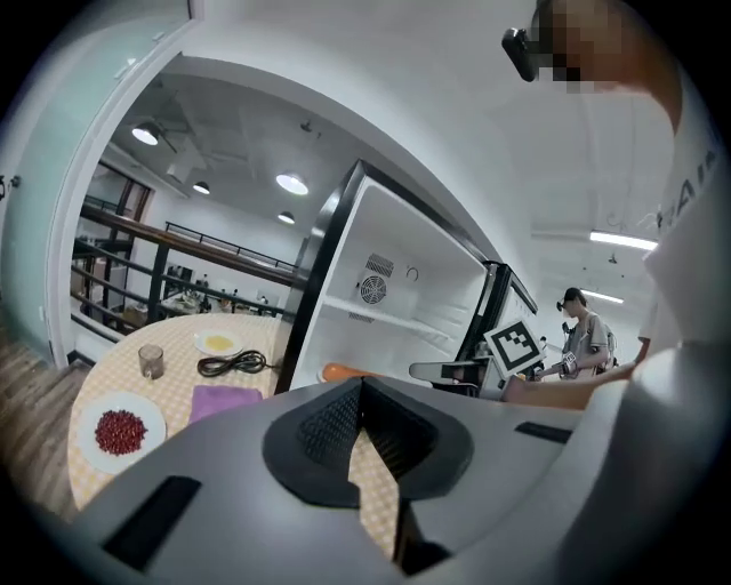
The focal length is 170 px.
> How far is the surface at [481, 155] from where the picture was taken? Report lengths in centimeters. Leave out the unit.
138.9
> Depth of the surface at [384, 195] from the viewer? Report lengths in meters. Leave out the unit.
0.244
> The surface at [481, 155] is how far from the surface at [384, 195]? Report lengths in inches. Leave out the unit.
86.2
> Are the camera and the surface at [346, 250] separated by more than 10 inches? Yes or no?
Yes.
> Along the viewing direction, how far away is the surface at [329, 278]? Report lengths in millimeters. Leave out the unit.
229
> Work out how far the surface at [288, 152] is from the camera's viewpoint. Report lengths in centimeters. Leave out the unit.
241.1
